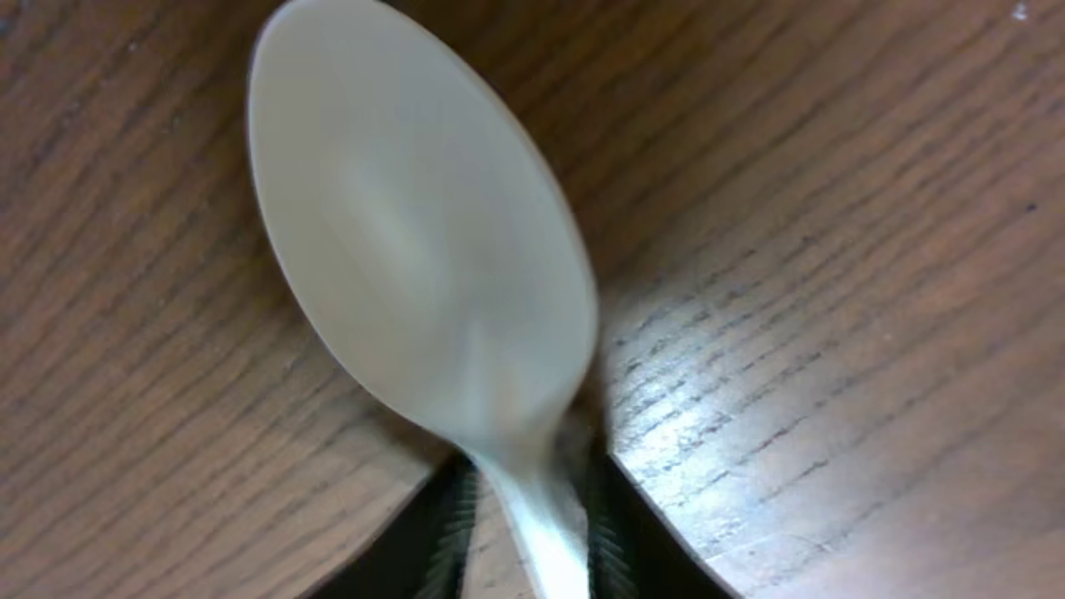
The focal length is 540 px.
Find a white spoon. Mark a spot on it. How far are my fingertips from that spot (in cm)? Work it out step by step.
Where the fingertips would meet: pixel (526, 495), depth ≈ 9.5 cm
White spoon: pixel (426, 242), depth ≈ 7.0 cm
Ahead = object depth - fingertip depth = 7.0 - 9.5 = -2.5 cm
Right of the fingertips ≈ -1.3 cm
Down from the fingertips ≈ -4.2 cm
Straight-line distance = sqrt(ahead^2 + right^2 + down^2) = sqrt((-2.5)^2 + (-1.3)^2 + (-4.2)^2) = 5.1 cm
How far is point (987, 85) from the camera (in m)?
0.066
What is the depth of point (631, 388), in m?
0.085
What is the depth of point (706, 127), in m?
0.068
